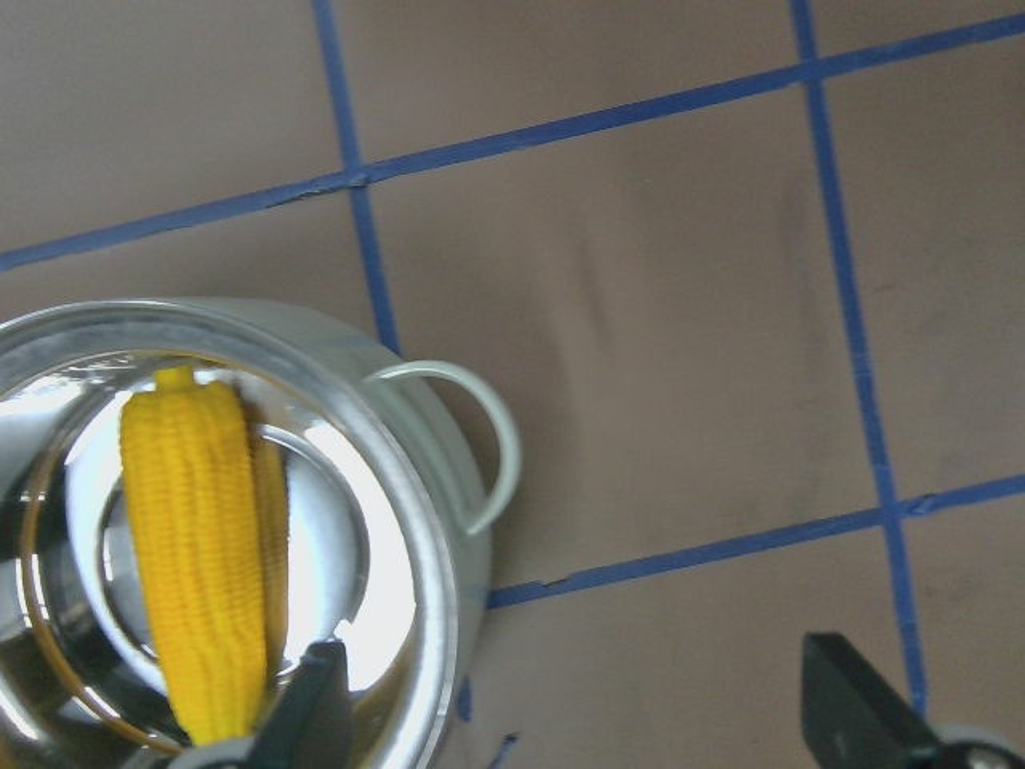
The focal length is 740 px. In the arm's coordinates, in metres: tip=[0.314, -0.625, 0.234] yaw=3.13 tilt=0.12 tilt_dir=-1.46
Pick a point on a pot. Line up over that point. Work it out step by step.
Pot: at (393, 511)
Going straight down, the gripper lands at: (549, 499)
Offset right in the picture ≈ -0.059 m
Offset up in the picture ≈ 0.015 m
Picture right, in the arm's axes = (cos(yaw), sin(yaw)) = (cos(3.13), sin(3.13)) = (-1.000, 0.012)
Picture up, in the arm's axes = (-sin(yaw), cos(yaw)) = (-0.012, -1.000)
Move = offset right * picture right + offset up * picture up = -0.059 * (-1.000, 0.012) + 0.015 * (-0.012, -1.000) = (0.059, -0.016) m
Target = tip + move = (0.314, -0.625) + (0.059, -0.016) = (0.373, -0.641) m
Length of the move = sqrt(0.059^2 + (-0.016)^2) = 0.061 m
Lined up already (within 0.02 m)? 0.061 >= 0.02, so no
